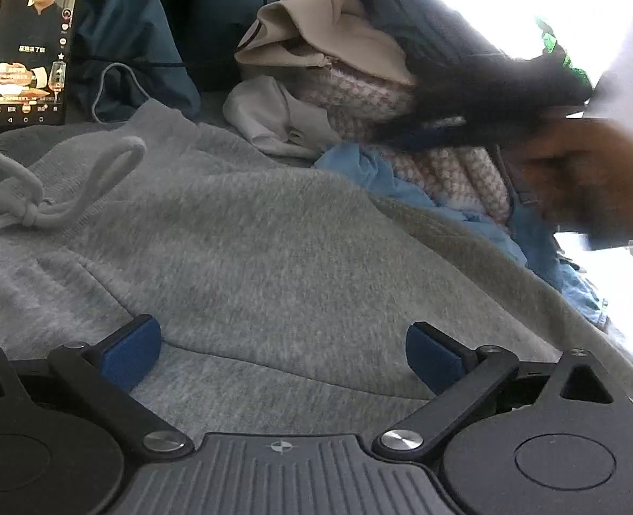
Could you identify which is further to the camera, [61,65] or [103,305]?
[61,65]

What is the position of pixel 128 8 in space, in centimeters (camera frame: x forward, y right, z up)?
(29.0, -17.1, 22.9)

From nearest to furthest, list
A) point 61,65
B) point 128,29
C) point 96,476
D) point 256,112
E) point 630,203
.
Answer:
point 96,476, point 630,203, point 61,65, point 128,29, point 256,112

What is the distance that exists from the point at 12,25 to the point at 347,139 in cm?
33.2

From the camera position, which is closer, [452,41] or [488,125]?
[488,125]

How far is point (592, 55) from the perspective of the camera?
1828mm

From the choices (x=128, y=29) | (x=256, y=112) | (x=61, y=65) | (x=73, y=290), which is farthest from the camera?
(x=256, y=112)

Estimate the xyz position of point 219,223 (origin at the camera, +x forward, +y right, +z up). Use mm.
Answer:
(191, -47, 16)

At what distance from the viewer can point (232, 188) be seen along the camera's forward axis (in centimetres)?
20.5

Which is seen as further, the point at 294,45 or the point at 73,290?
the point at 294,45

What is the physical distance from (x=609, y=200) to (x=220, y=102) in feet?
1.251

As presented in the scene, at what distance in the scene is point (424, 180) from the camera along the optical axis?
423mm

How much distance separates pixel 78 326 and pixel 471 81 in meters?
0.259

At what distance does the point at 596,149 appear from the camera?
7.96 inches

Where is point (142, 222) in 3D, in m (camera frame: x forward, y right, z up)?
(0.172, -0.080, 0.016)

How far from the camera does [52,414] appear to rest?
61 mm

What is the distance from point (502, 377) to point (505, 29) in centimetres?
307.0

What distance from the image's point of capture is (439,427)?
70 millimetres

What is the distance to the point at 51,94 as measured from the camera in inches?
9.61

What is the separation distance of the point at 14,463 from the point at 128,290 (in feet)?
0.349

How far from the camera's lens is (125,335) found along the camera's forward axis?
11.1 centimetres

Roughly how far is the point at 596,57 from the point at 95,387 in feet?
8.969

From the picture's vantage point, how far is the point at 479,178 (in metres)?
0.419
